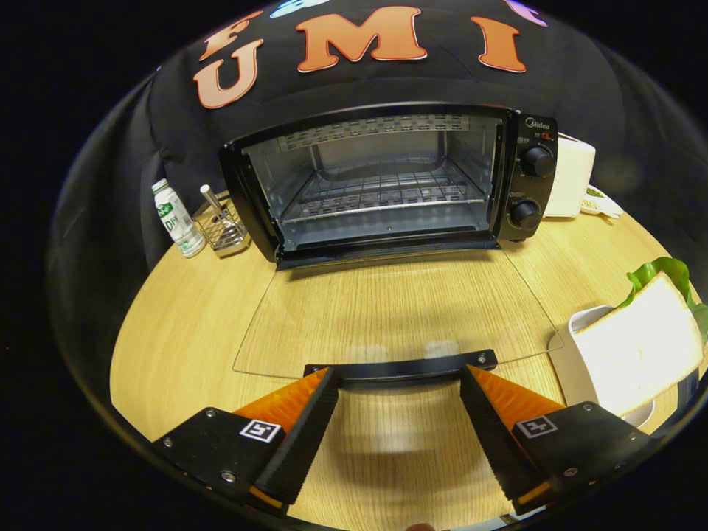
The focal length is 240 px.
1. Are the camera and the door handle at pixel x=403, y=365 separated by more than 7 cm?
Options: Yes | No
Yes
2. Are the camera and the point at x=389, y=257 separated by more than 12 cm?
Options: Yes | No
Yes
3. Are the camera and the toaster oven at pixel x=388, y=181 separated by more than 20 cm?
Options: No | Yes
Yes
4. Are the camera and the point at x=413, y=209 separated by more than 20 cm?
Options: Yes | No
Yes
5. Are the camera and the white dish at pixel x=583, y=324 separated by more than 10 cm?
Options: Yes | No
Yes
